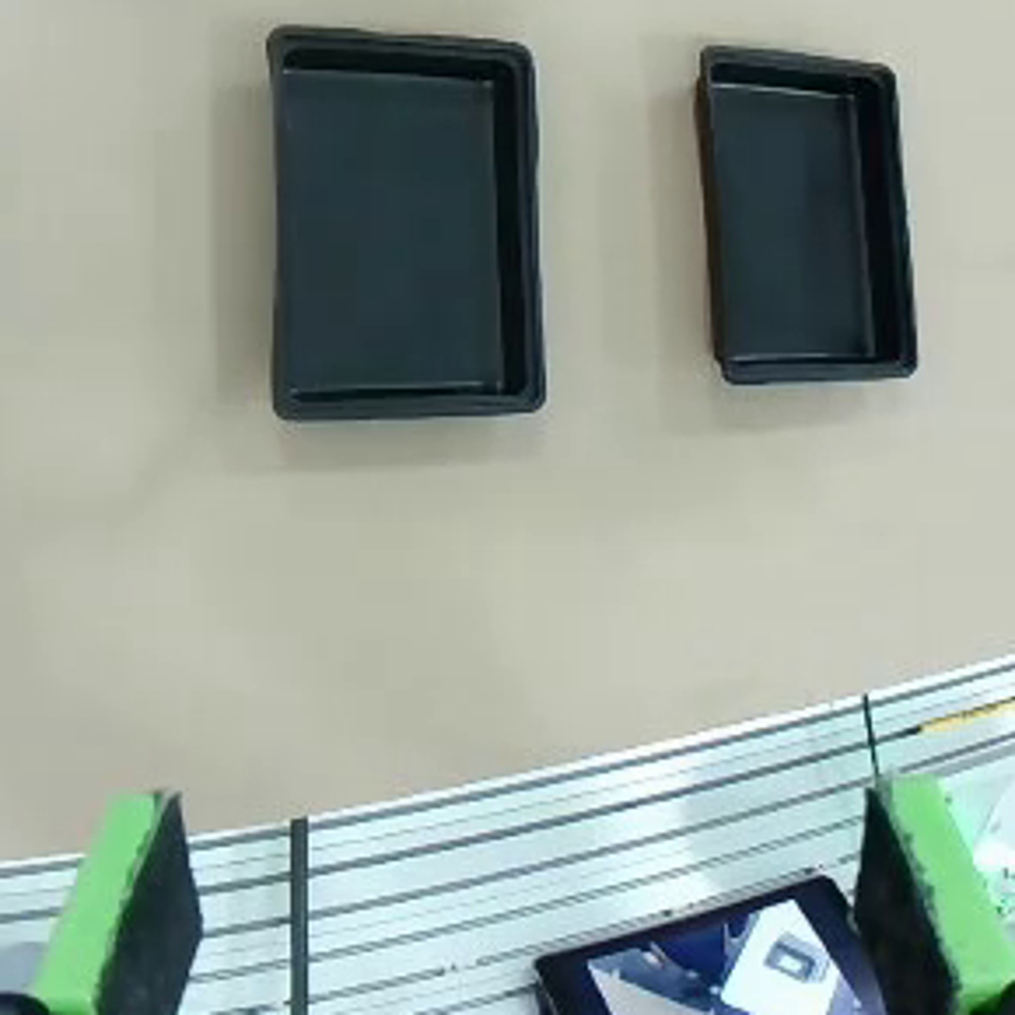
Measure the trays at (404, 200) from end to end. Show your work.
Real span ≈ 19.0 cm
Opposite edges: (401, 37), (409, 419)
Span in the image = √((409 - 401)² + (419 - 37)²) = 382 px
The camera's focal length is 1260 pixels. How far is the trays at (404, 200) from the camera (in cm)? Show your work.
Distance from the camera = focal length · real span / span in the image = 1260 · 19.0 / 382 = 62.7 cm
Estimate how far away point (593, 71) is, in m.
0.68
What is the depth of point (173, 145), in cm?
59.0
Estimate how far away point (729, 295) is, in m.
0.68
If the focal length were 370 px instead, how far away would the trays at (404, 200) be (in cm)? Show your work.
Distance from the camera = focal length · real span / span in the image = 370 · 19.0 / 382 = 18.4 cm
